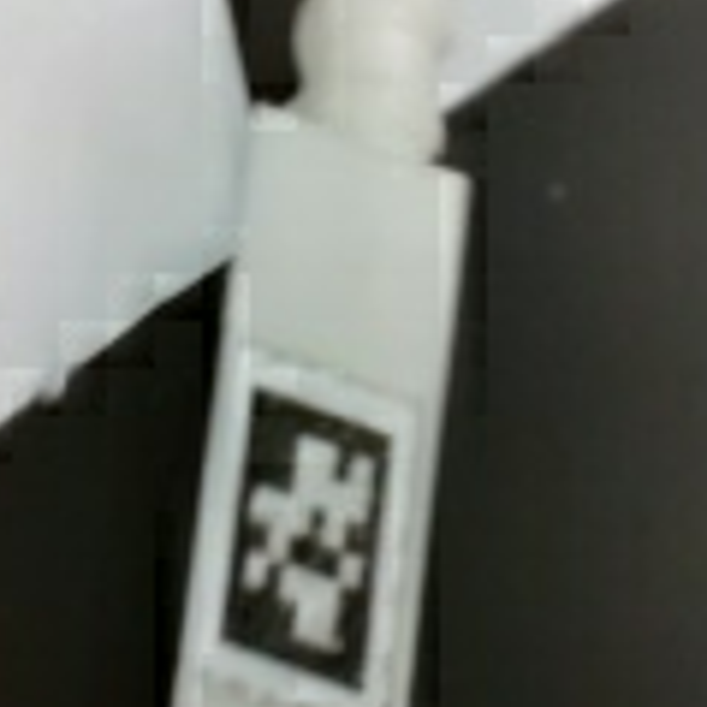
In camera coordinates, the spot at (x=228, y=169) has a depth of 157 millimeters.
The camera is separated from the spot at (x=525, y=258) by 158 millimeters.
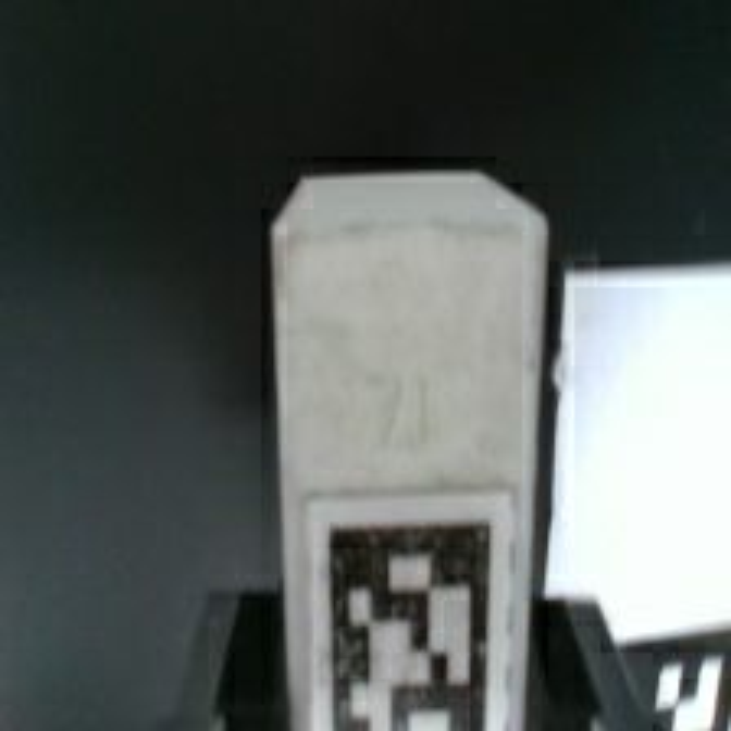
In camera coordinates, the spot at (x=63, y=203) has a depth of 94 millimeters.
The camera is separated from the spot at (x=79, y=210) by 94 millimeters.
